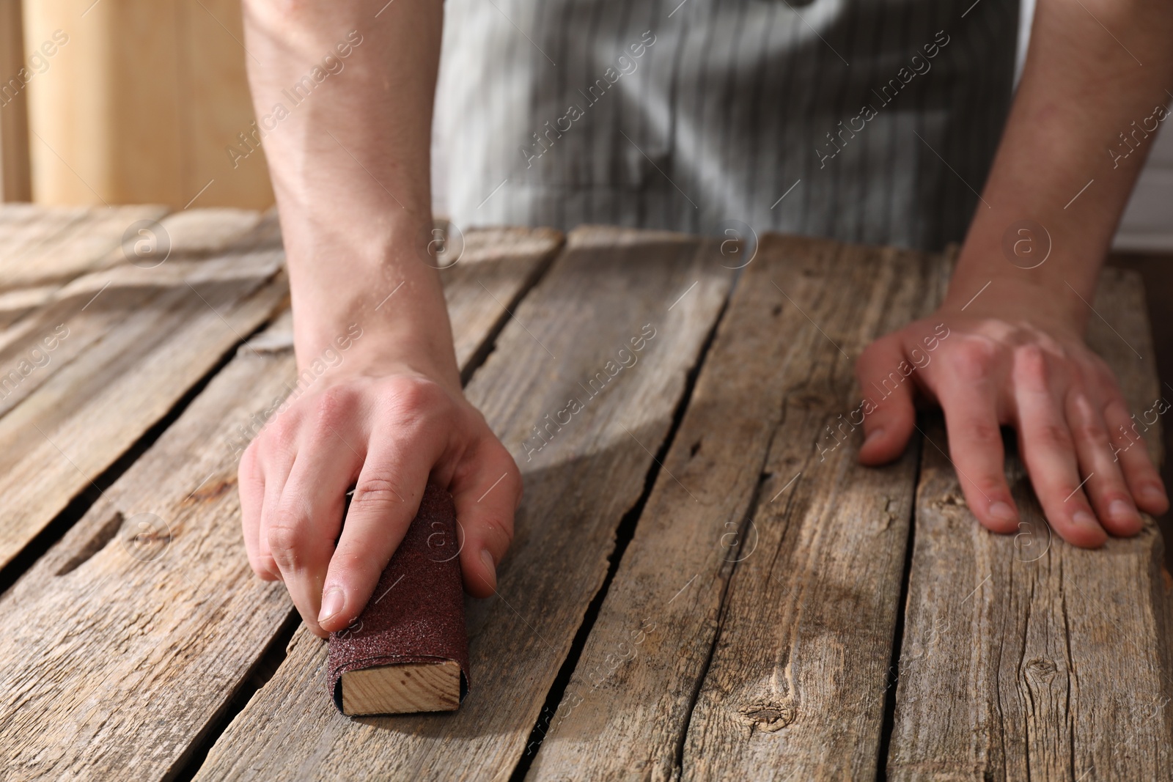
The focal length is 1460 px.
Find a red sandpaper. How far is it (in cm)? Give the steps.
Position in the image: (410, 603)
Edge pixels: (339, 711), (454, 506)
Span in the image = sqrt((454 - 339)^2 + (711 - 506)^2) = 235 px
True span ≈ 8.0 cm
Depth = focal length * true span / span in the image = 1460 * 8.0 / 235 = 49.7 cm
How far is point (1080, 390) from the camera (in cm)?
61.4
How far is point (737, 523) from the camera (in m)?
0.578
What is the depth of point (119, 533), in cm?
57.2
